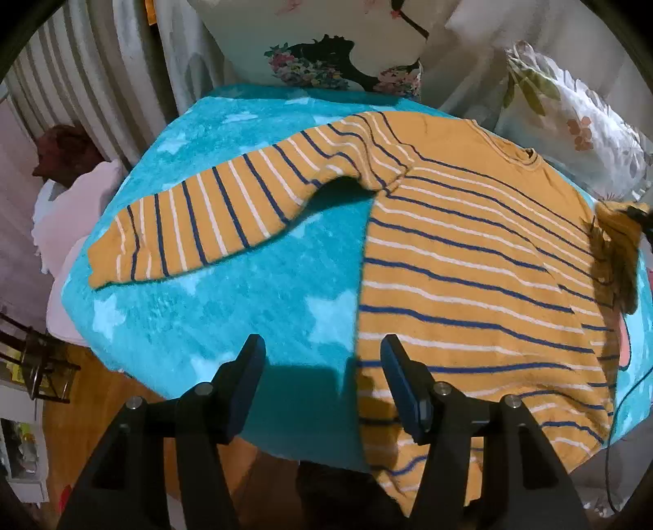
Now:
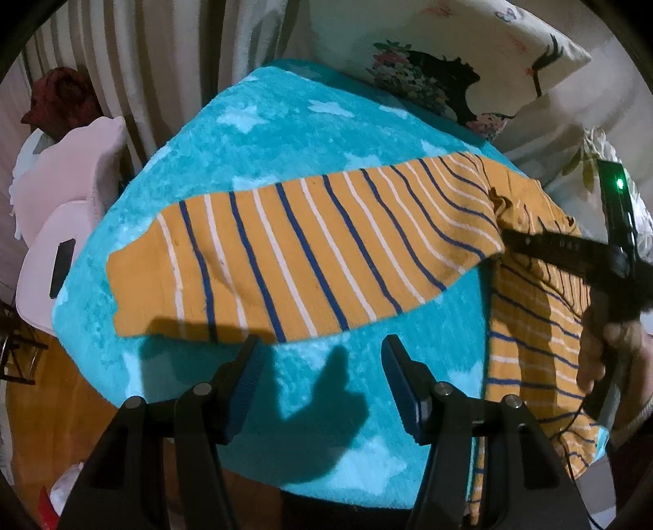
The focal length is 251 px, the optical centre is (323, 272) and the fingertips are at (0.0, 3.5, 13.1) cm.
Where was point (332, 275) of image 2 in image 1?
[205, 231]
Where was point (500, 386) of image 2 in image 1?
[374, 314]
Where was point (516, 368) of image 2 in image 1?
[407, 296]
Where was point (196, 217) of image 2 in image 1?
[135, 213]
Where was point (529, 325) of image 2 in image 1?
[436, 252]
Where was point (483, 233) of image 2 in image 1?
[331, 166]
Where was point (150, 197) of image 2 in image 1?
[117, 209]
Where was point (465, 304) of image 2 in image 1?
[332, 237]
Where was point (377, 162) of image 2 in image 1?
[263, 146]
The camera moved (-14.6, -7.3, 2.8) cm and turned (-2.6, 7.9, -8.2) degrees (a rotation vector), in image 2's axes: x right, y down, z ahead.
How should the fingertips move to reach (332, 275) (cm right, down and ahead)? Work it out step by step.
Match in image 1: (205, 231)
Lens distortion: too large to triangulate
Estimated depth ≈ 17.7 cm
Right of the camera = (x - centre x) × depth / focal length = (332 - 323) × 17.7 / 251 = 0.6 cm
Down from the camera = (y - centre y) × depth / focal length = (275 - 272) × 17.7 / 251 = 0.2 cm
From the fingertips = (right, down, depth) - fingertips = (0.6, 0.2, 17.7) - (0.0, 3.5, 13.1) = (0.6, -3.3, 4.6) cm
Between the fingers? no
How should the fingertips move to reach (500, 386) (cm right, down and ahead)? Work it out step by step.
Match in image 1: (374, 314)
Lens distortion: too large to triangulate
Estimated depth ≈ 16.9 cm
Right of the camera ≈ 16.0 cm
Down from the camera ≈ 10.4 cm
From the fingertips = (right, down, depth) - fingertips = (16.0, 10.4, 16.9) - (0.0, 3.5, 13.1) = (16.0, 6.9, 3.8) cm
Between the fingers? no
